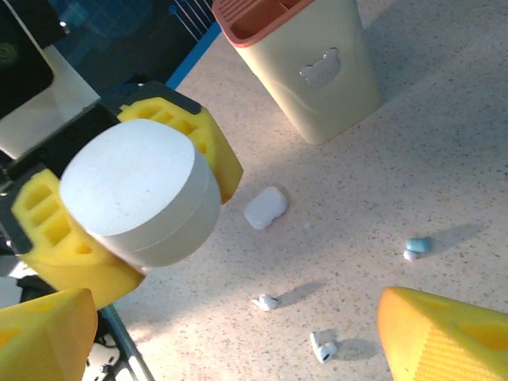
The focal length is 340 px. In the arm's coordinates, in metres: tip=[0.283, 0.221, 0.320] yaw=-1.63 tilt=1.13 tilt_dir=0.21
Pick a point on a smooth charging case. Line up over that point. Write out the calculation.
Smooth charging case: pixel (138, 193)
Going straight down, the gripper lands at: (404, 379)
Gap right in the picture ≈ -0.015 m
Gap up in the picture ≈ 0.026 m
Picture right, in the arm's axes = (cos(yaw), sin(yaw)) = (cos(-1.63), sin(-1.63)) = (-0.059, -0.998)
Picture up, in the arm's axes = (-sin(yaw), cos(yaw)) = (0.998, -0.059)
Move = gap right · picture right + gap up · picture up = -0.015 · (-0.059, -0.998) + 0.026 · (0.998, -0.059) = (0.027, 0.013) m
New position = tip + move = (0.283, 0.221) + (0.027, 0.013) = (0.310, 0.234) m
Length of the move = √(0.027² + 0.013²) = 0.030 m
Lined up before the move (within 0.02 m)? 0.030 ≥ 0.02, so no
